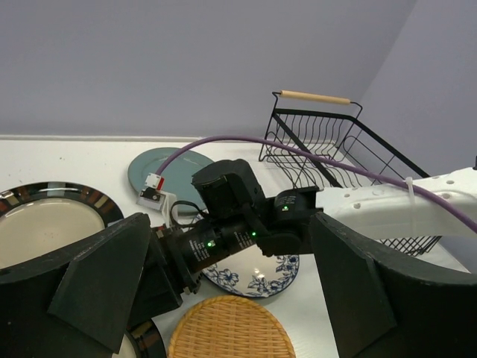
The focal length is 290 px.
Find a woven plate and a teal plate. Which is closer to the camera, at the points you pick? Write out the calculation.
Woven plate: pixel (226, 326), depth ≈ 42.2 cm
Teal plate: pixel (177, 173), depth ≈ 66.8 cm
Comparison: 42.2 < 66.8
Closer: woven plate
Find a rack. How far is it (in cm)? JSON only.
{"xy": [333, 136], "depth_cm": 105.1}
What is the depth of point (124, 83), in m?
0.665
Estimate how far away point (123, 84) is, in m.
0.666
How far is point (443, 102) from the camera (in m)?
0.788
